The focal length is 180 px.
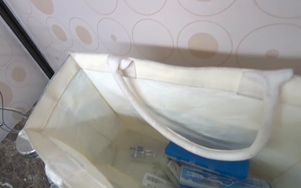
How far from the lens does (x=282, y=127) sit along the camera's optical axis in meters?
0.241

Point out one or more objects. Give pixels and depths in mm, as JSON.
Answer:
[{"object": "open canvas bag", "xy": [79, 111], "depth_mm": 325}]

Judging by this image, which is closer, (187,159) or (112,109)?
(187,159)

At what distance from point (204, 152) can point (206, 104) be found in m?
0.088

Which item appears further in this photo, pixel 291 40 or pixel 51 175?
pixel 291 40

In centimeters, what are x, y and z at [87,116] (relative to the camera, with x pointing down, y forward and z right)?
(4.1, 34.8, -12.6)

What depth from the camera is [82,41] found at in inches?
21.64

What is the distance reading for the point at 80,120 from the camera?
33.2cm

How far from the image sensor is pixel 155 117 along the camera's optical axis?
1.052 feet

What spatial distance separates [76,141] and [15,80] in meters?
0.547

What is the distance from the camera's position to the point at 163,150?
0.449 m

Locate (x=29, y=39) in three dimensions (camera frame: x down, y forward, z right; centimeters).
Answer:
(-20.3, 67.3, -47.9)

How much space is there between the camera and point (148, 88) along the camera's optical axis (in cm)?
27.9

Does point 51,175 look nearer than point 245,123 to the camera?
Yes

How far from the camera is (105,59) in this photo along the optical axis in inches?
10.75

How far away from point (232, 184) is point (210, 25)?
26.9 cm

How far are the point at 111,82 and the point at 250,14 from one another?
0.232 metres

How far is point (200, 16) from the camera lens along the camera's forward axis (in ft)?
1.162
